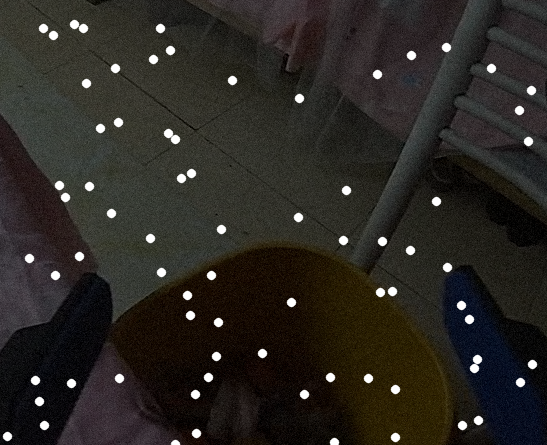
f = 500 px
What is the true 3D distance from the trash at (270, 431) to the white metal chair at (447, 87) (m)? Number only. 0.360
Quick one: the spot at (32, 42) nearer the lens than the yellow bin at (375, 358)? no
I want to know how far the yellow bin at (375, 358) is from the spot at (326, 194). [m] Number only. 0.894
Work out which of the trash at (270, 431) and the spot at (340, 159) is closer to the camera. trash at (270, 431)
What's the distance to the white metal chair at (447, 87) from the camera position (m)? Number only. 0.411
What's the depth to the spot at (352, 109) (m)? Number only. 1.178
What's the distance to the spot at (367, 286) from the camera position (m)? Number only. 0.367
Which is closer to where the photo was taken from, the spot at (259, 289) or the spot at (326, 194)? spot at (259, 289)
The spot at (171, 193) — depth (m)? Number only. 1.195
